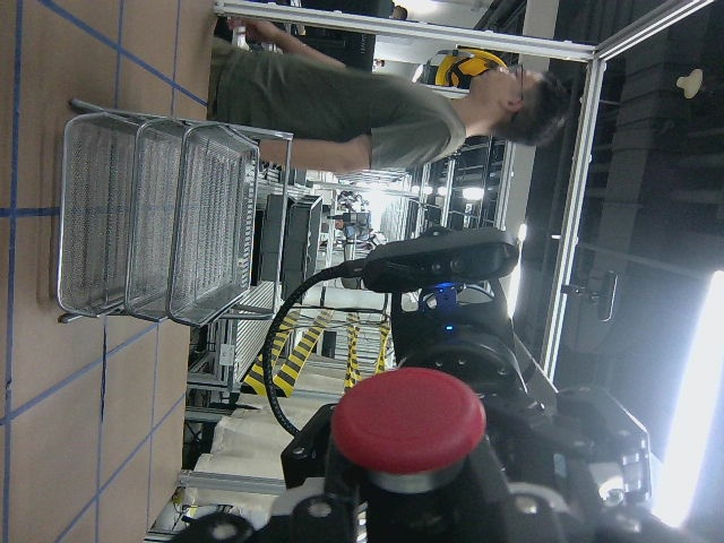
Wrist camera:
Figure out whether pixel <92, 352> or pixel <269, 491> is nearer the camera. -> pixel <92, 352>
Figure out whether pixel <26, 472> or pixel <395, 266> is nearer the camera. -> pixel <395, 266>
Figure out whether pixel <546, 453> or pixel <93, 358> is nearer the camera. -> pixel <546, 453>
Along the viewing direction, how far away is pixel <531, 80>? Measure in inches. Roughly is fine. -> 56
